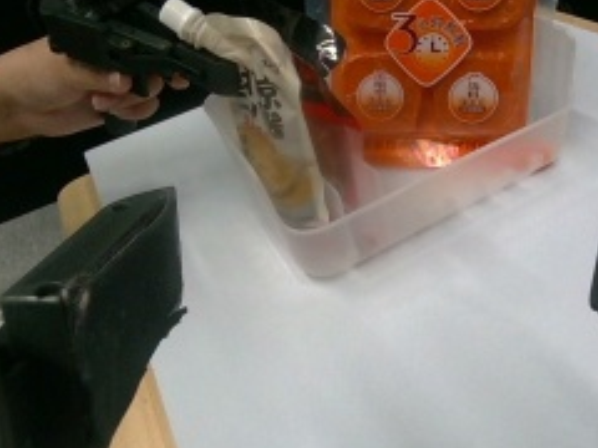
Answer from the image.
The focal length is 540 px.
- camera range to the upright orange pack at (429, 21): 36.8 centimetres.
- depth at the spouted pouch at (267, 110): 31.1 centimetres.
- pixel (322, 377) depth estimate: 30.0 centimetres.
